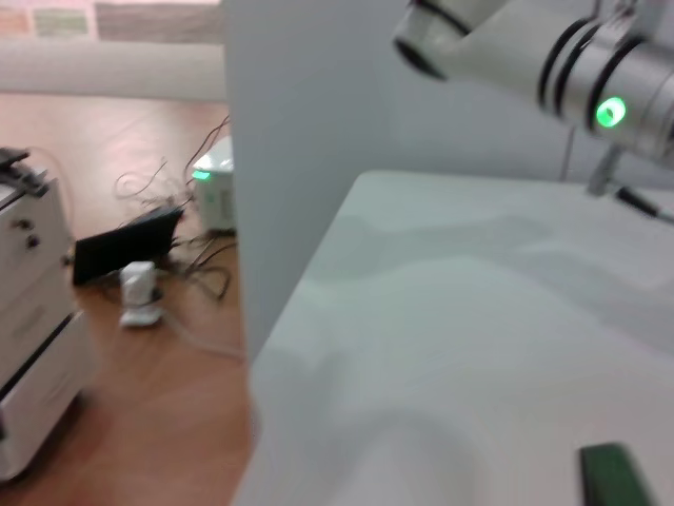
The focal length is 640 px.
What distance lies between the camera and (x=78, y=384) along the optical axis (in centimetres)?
136.4

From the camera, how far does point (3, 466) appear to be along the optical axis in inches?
45.15

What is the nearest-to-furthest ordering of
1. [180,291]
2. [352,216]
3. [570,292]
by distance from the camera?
[570,292]
[352,216]
[180,291]

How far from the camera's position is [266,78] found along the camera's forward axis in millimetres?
706

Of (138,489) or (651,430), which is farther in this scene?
(138,489)

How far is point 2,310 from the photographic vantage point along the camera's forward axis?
1121mm

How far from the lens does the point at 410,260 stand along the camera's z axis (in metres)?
0.525

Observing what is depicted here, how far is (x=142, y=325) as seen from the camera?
160.7cm

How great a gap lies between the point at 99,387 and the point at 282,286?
784 millimetres

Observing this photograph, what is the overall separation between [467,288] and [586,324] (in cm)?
8.8

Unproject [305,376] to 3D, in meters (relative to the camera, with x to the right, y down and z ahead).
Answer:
(-0.023, 0.075, 0.393)

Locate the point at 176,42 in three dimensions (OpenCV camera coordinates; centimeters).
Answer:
(-101.6, -129.3, 389.5)

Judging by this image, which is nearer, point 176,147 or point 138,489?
point 138,489

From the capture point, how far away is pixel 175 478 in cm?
121.0

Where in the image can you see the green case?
(616, 477)

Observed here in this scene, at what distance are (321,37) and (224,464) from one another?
2.879ft

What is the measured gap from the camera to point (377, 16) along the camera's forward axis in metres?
0.646

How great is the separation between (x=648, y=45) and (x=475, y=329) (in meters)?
0.205
